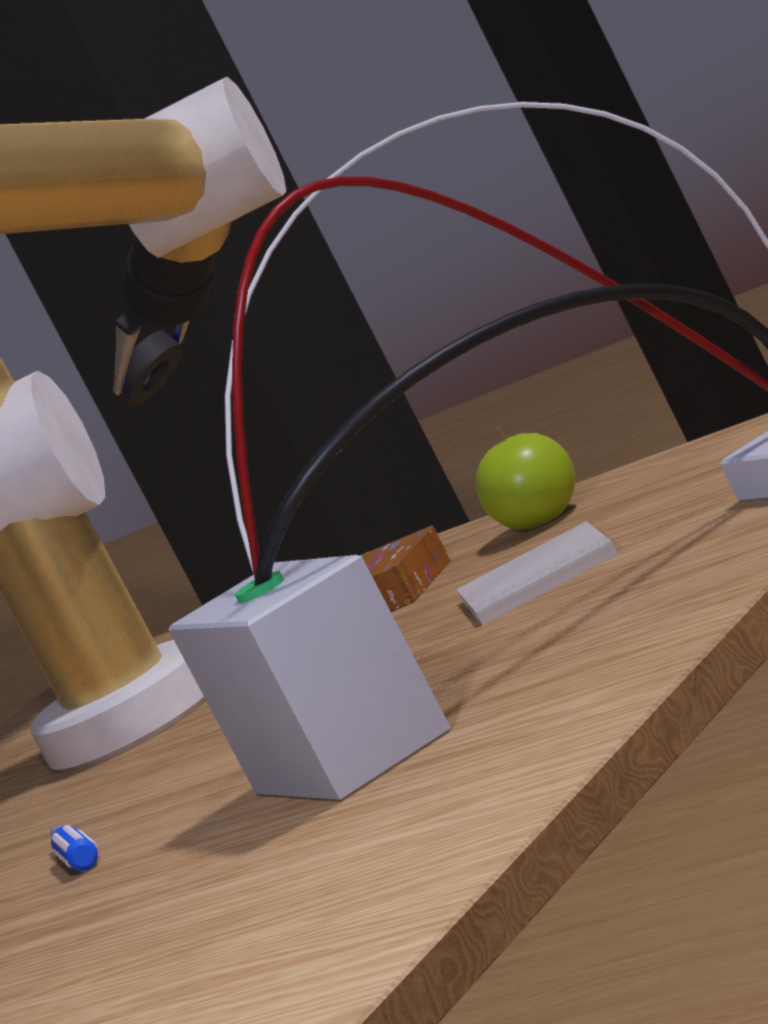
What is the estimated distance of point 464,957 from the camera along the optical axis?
1.51 m

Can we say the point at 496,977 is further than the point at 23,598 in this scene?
Yes

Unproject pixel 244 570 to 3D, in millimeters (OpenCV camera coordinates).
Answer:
(-208, 87, 5014)

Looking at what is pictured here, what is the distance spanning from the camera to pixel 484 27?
4359mm

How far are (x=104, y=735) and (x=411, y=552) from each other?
0.782 ft

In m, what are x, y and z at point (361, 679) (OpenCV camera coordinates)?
(-0.012, 0.091, 1.825)

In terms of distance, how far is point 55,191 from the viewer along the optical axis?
233.9 centimetres

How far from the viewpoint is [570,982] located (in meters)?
3.47

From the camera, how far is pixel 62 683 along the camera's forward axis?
2.26 m

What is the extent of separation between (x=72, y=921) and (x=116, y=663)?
406 mm

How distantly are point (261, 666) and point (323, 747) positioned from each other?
0.06m

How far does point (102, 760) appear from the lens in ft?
7.33

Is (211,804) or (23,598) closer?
(211,804)

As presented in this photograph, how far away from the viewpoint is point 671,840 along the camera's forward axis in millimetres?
3759

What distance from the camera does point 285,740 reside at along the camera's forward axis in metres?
1.84

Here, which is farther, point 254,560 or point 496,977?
point 496,977

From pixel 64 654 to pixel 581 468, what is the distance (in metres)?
3.90

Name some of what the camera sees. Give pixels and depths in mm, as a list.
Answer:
- tile (536,572): 2081 mm
